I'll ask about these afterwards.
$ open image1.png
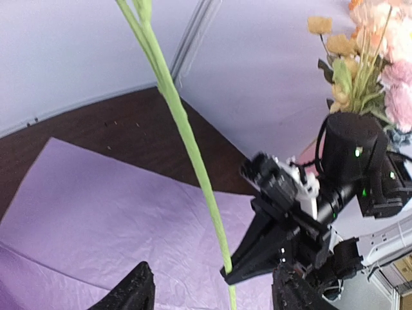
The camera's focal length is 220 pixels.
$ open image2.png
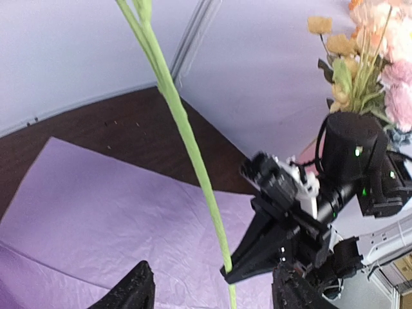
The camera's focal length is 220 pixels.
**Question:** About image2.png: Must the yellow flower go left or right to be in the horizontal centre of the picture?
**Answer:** left

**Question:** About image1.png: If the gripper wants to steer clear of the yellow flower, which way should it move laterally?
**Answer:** left

